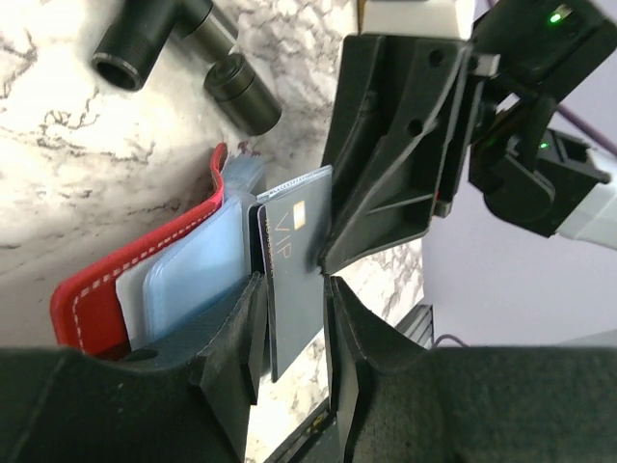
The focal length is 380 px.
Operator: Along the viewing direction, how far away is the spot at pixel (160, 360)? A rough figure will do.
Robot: 7 centimetres from the camera.
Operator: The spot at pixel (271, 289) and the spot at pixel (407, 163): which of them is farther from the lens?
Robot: The more distant is the spot at pixel (407, 163).
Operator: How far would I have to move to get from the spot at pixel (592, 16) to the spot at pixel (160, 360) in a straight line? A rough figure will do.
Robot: The distance is about 27 centimetres.
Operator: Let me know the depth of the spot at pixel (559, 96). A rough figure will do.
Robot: About 23 centimetres from the camera.
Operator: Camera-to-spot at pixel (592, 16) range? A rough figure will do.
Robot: Maybe 21 centimetres.
